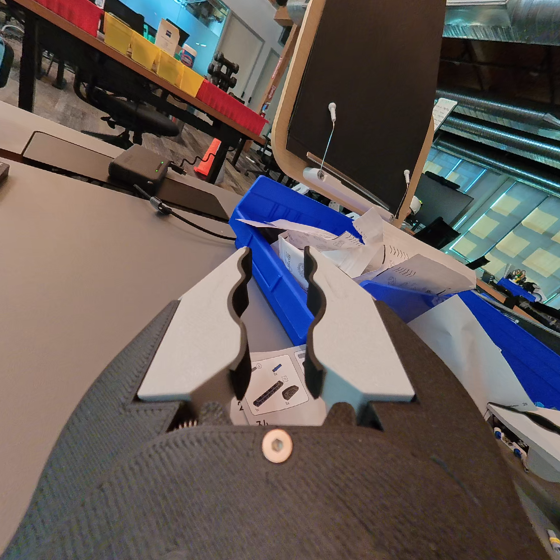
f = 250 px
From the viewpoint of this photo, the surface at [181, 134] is 415.1 centimeters away.
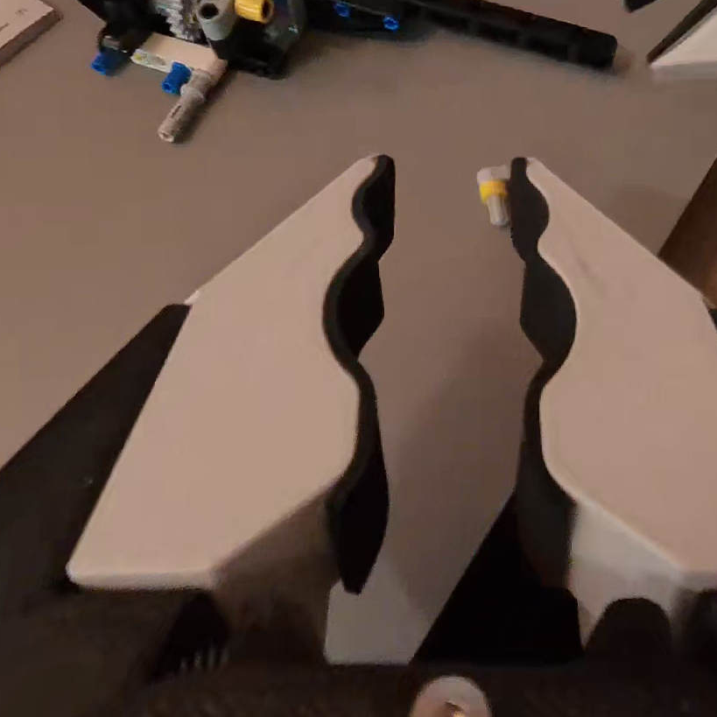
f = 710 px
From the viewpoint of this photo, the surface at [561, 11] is 21.1 centimeters away.
